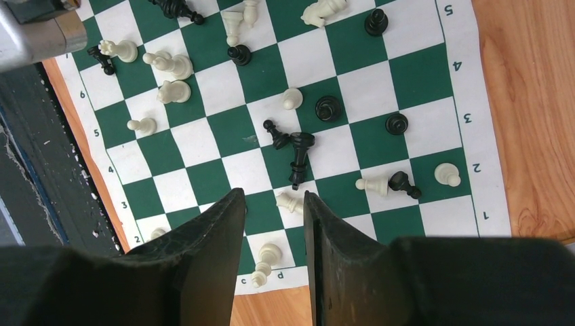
the point at [38, 142] depth (millimeters):
294
the point at [168, 121] depth (from camera) (millimeters):
254
the point at [243, 128] depth (from camera) (millimeters):
241
